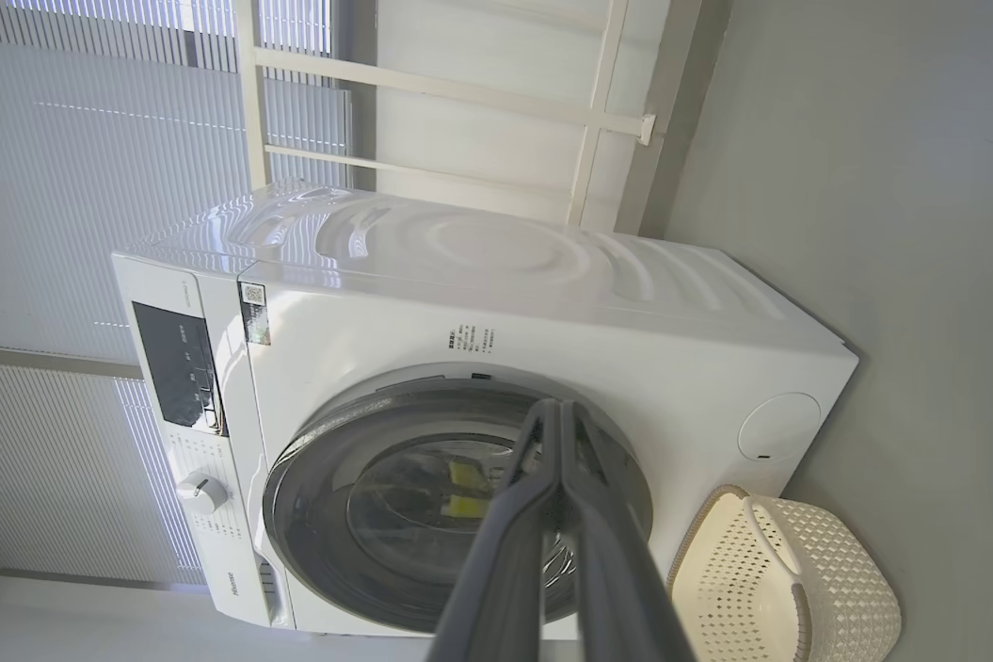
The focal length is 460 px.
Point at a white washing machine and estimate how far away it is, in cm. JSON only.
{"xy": [363, 323], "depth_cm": 45.4}
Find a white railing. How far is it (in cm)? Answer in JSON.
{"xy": [589, 116], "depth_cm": 106.8}
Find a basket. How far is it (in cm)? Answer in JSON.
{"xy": [828, 624], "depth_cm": 40.9}
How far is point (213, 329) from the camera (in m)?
0.451
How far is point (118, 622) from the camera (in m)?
1.755
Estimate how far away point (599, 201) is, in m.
1.227
